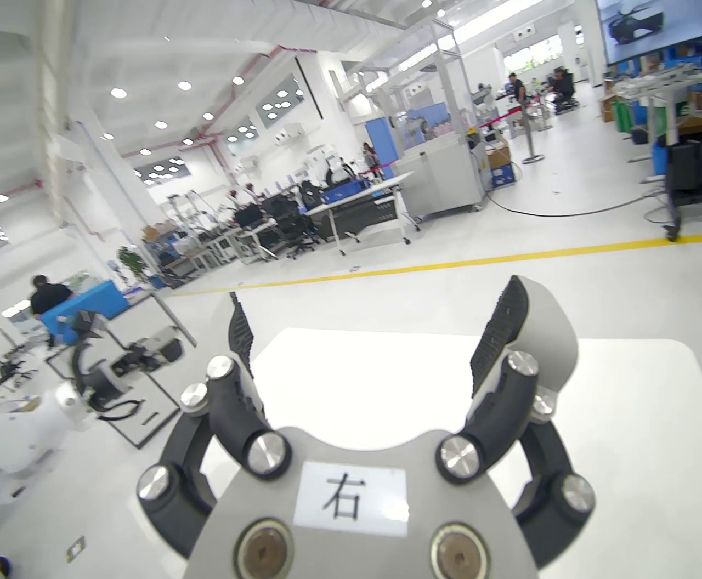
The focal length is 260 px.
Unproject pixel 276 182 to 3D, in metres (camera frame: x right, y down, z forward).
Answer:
(-2.105, -2.530, 6.794)

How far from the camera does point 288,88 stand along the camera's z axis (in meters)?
6.202

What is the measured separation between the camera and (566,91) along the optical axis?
5.495m

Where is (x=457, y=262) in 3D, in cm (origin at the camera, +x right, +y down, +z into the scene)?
(89.2, -13.7, 231.3)

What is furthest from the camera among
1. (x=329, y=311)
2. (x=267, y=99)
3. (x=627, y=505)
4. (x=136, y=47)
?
(x=267, y=99)

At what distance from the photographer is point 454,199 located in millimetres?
3277

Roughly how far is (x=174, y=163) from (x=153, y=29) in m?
3.482

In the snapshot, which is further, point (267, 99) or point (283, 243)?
point (267, 99)

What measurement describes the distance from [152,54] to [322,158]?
3.293m

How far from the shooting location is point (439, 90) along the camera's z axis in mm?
3090

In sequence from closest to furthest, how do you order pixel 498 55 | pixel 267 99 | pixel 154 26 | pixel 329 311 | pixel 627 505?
pixel 627 505 → pixel 329 311 → pixel 154 26 → pixel 498 55 → pixel 267 99

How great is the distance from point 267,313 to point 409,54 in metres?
4.009

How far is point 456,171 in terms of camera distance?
308.6cm

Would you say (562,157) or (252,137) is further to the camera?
(252,137)

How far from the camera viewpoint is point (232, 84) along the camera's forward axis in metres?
5.877

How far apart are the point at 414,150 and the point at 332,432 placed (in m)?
3.549

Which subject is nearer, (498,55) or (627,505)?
(627,505)

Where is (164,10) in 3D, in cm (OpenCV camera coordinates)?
(-264.2, -364.8, 308.1)

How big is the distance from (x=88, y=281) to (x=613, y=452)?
6206mm

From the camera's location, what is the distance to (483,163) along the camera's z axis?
132.25 inches

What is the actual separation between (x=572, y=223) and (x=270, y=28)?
18.424ft

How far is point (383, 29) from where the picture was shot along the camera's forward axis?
5954 mm

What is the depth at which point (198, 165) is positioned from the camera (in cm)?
660.2
